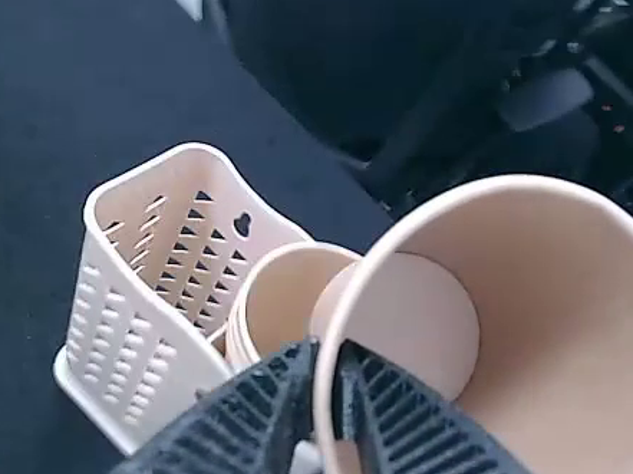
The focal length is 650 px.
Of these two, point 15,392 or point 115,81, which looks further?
point 115,81

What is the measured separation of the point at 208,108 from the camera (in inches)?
20.53

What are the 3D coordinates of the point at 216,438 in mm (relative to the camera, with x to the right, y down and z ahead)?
(-15, 30, 98)

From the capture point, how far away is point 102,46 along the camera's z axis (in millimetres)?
512

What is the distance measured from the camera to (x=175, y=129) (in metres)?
0.497

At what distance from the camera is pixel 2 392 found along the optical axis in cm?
36.0

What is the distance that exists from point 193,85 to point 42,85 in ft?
0.358

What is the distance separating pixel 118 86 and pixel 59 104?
0.152ft

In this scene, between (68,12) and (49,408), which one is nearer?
(49,408)

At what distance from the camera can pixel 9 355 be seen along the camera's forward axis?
1.219 ft

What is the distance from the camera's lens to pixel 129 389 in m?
0.341

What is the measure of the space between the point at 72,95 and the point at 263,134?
5.54 inches

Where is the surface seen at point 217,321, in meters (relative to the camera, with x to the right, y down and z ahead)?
(-0.061, 0.052, 0.411)

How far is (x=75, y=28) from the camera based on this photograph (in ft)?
1.679

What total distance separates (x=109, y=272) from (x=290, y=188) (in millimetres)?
239

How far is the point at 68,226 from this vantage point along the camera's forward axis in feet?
1.393

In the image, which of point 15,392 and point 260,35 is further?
point 260,35
